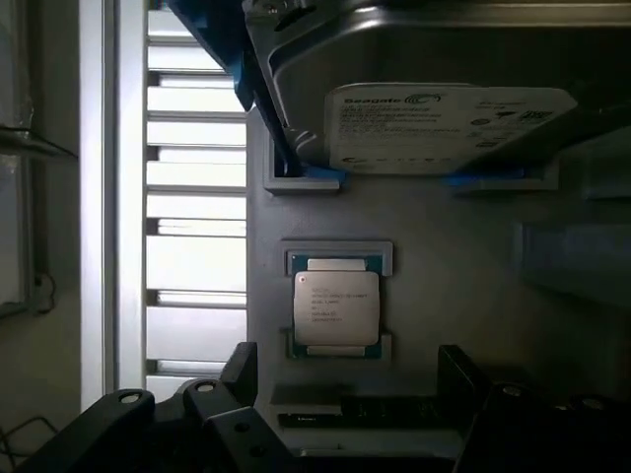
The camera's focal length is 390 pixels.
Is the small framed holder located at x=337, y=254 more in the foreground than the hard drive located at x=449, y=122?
no
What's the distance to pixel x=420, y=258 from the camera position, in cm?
20.5 centimetres
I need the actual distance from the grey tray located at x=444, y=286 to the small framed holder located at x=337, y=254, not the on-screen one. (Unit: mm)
60 millimetres
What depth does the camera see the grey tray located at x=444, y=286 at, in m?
0.205 metres
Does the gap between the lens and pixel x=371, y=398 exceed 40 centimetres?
no
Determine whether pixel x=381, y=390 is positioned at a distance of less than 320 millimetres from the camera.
yes
